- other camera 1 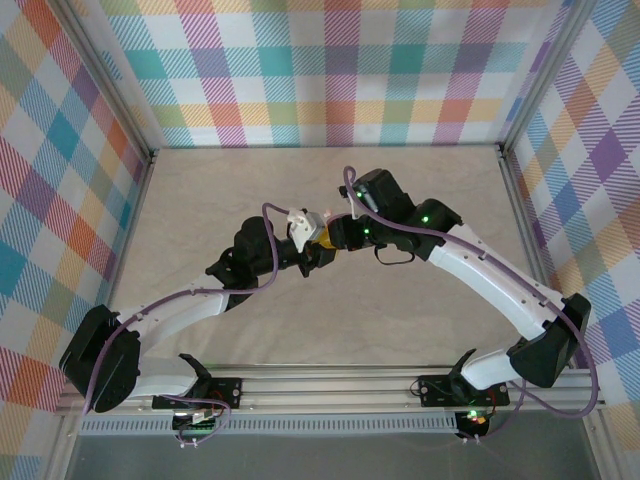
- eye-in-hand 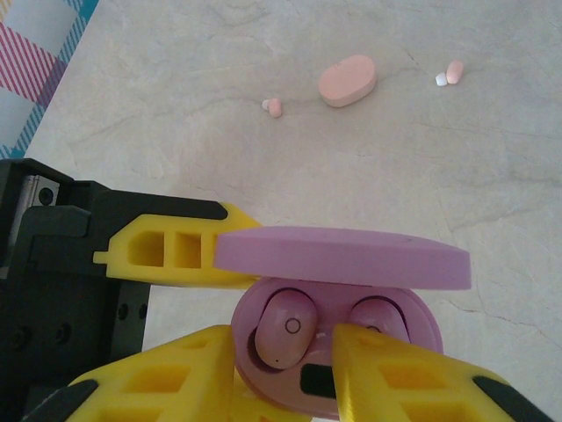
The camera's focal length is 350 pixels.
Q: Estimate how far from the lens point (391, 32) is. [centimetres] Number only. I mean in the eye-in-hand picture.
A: 36.8
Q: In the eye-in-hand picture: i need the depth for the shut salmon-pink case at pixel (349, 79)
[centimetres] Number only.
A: 35.0
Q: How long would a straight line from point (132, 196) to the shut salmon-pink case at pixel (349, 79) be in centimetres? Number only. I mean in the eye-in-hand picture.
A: 30.2
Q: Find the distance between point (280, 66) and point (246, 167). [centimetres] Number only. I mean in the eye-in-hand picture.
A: 12.9
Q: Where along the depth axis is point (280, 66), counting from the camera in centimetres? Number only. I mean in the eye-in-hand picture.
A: 41.1
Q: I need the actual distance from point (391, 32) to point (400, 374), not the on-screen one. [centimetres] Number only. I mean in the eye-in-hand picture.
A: 38.6
